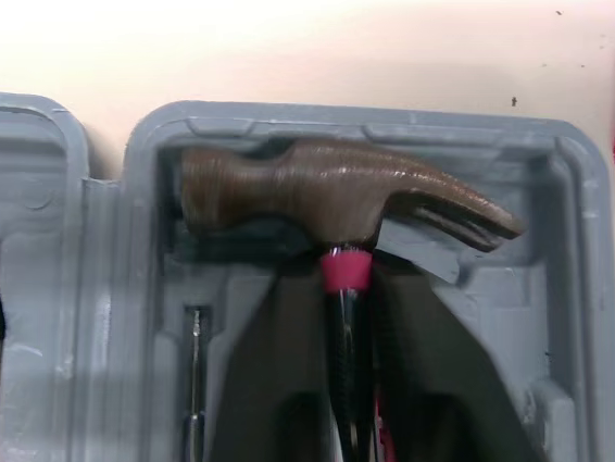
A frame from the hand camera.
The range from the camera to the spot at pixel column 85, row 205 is 10.4 cm.
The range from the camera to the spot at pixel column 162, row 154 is 10.5 cm.
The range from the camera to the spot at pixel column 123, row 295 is 10.1 cm.
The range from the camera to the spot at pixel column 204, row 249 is 10.9 cm.
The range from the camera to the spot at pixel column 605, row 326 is 11.1 cm.
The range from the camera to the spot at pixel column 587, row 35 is 13.7 cm.
